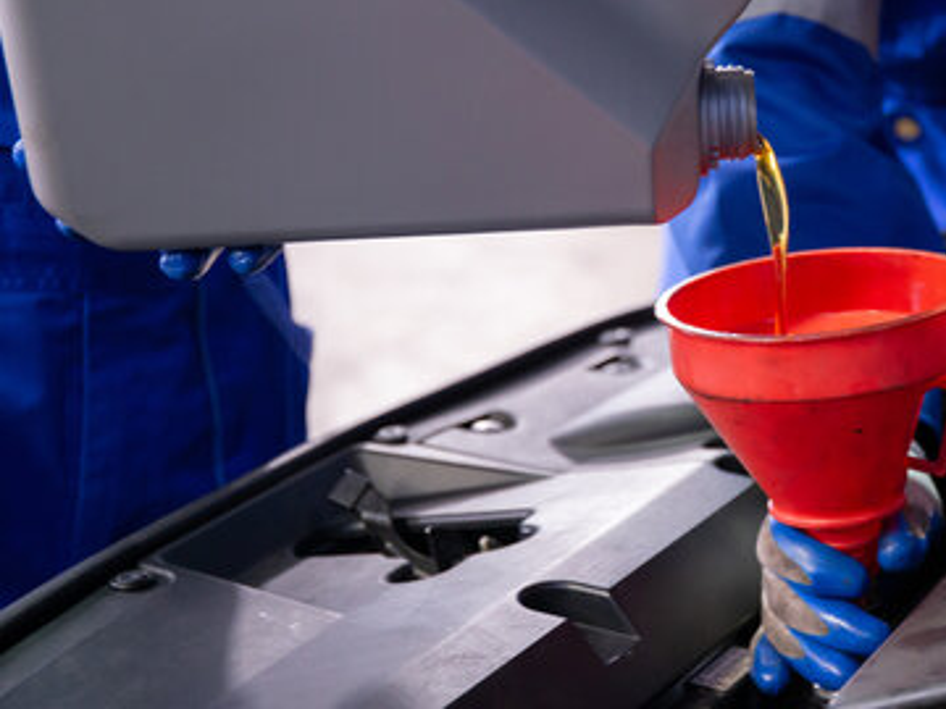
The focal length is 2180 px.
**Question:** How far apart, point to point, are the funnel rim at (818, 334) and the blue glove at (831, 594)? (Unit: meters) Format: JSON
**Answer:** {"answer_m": 0.150}

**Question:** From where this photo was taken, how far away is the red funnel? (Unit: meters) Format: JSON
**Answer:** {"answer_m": 0.940}

